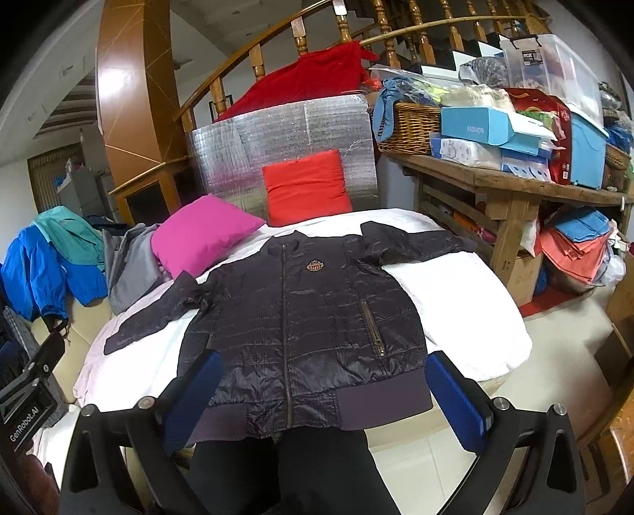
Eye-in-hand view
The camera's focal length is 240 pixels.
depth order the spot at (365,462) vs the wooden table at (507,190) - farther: The wooden table at (507,190)
